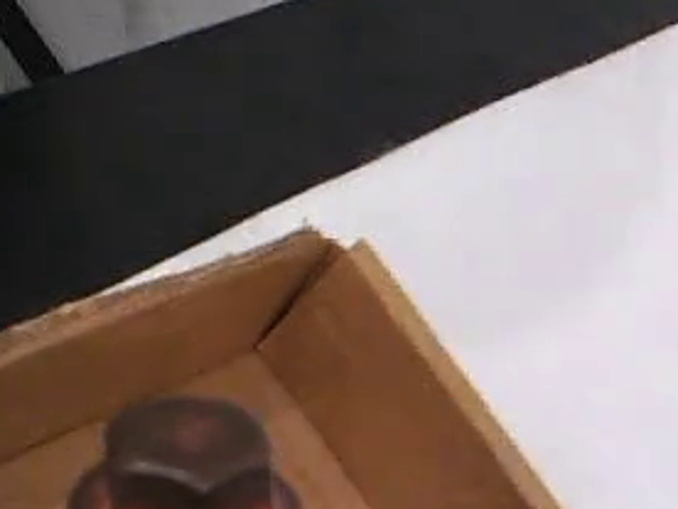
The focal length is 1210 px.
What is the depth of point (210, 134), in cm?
28.2
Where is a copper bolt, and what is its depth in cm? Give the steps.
Location: (183, 502)
Endpoints: (77, 489), (288, 489)
Size in the image = 288 - 77 = 211 px
True size ≈ 1.9 cm
Depth = focal length · true size / size in the image = 1210 · 1.9 / 211 = 10.9 cm
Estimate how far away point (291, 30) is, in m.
0.307
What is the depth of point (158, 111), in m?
0.281
